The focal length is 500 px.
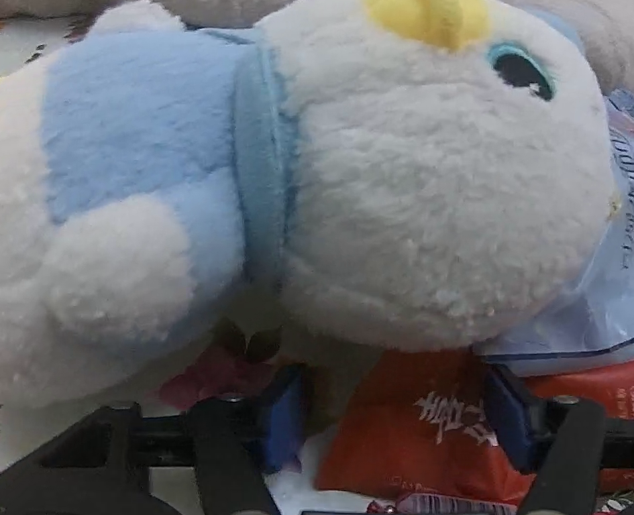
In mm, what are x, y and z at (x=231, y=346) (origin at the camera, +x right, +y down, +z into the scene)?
(-31, 31, 174)

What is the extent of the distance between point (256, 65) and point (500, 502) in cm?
14.5

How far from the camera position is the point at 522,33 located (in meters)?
0.120

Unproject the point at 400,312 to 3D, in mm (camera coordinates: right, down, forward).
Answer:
(19, 13, 116)

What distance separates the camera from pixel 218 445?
85mm

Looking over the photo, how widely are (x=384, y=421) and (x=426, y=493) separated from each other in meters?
0.026

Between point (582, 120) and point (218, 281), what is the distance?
0.332 feet

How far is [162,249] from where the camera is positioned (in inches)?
3.63

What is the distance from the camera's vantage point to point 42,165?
0.308ft

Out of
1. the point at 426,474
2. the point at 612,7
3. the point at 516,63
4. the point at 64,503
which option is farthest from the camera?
the point at 612,7

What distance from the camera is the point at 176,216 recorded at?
0.096m

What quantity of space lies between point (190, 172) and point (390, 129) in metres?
0.044

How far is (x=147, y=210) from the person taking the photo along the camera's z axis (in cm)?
9.2

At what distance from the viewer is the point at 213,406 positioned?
10.1cm

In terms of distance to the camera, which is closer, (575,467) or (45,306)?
(575,467)

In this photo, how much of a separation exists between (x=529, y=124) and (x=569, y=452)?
74 mm

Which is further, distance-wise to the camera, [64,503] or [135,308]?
[135,308]

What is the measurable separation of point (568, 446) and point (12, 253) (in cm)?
11.3

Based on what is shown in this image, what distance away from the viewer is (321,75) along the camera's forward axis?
111 mm

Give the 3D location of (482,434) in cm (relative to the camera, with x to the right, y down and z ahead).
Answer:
(5.3, 5.9, 15.3)

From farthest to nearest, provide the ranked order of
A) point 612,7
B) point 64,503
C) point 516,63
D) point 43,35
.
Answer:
1. point 612,7
2. point 43,35
3. point 516,63
4. point 64,503

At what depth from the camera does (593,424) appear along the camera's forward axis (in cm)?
8.3
